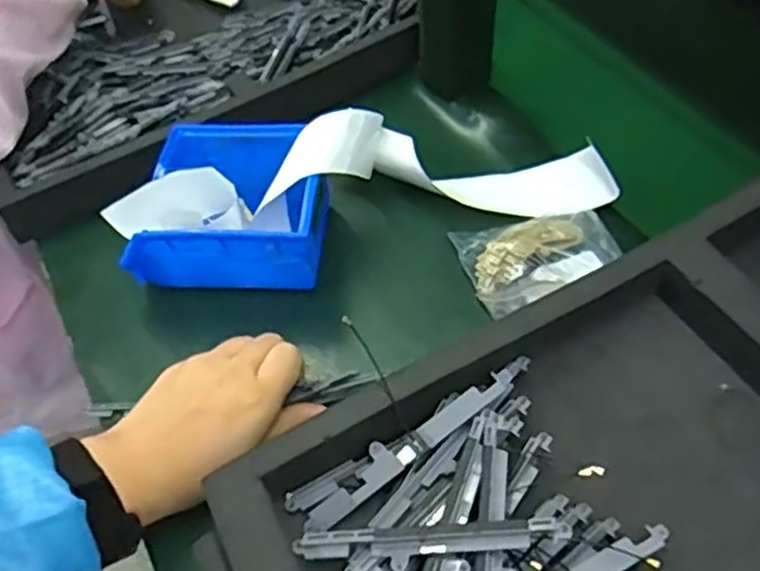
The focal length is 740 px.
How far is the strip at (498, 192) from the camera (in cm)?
54.3
